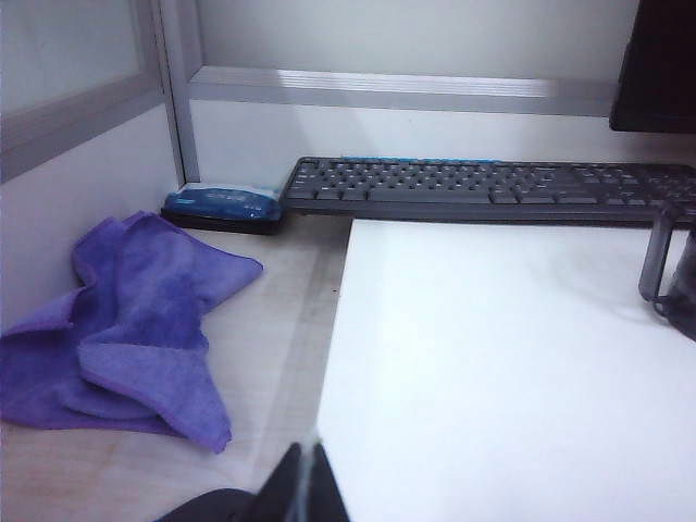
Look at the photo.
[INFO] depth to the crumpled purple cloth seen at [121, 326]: 34.0 cm
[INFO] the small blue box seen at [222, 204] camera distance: 55.3 cm
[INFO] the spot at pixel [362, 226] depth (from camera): 45.1 cm
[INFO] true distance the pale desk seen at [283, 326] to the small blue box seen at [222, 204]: 20.9 cm
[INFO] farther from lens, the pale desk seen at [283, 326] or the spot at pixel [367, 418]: the pale desk seen at [283, 326]
